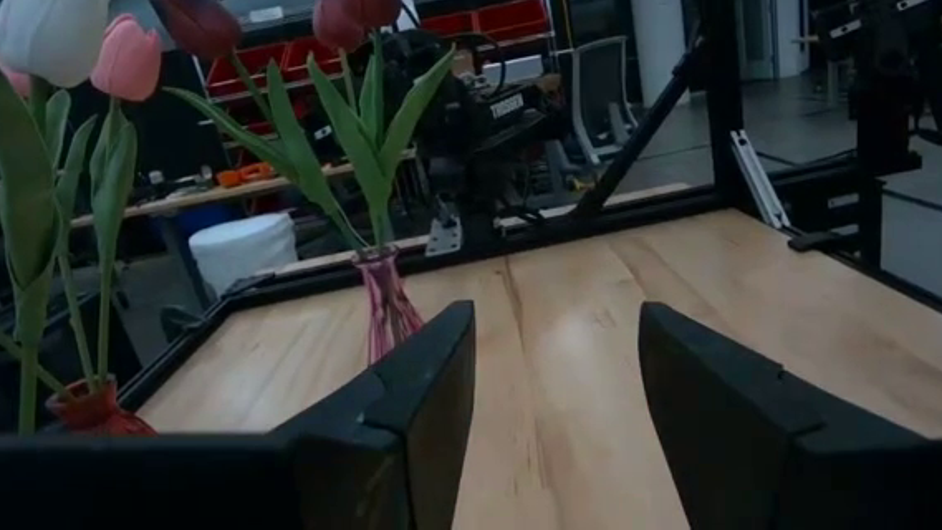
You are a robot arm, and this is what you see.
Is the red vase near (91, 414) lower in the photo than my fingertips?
yes
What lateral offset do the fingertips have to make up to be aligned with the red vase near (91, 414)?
left by 0.284 m
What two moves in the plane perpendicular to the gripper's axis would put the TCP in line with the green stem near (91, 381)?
left by 0.290 m, down by 0.153 m
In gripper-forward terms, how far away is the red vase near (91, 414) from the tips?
approximately 0.184 m
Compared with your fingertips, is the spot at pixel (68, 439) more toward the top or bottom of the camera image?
bottom
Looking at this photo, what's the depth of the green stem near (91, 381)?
approximately 0.348 m
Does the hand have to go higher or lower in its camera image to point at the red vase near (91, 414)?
down
